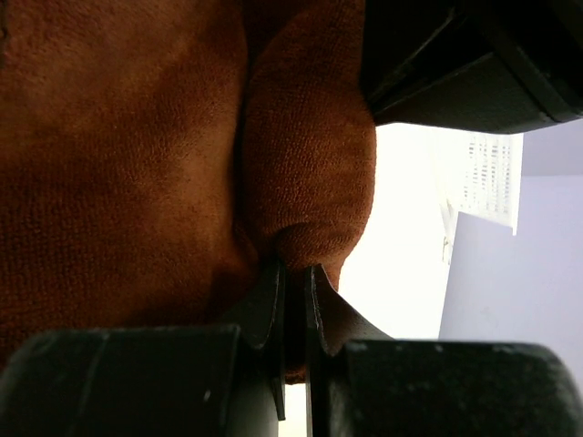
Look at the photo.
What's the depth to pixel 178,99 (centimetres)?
around 10.5 centimetres
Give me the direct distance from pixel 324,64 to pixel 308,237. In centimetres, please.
around 5.8 centimetres
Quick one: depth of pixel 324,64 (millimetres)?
around 114 millimetres
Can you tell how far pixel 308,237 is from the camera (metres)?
around 0.130 metres
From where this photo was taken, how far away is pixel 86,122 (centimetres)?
around 8.5 centimetres
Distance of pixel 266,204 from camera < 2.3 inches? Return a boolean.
false
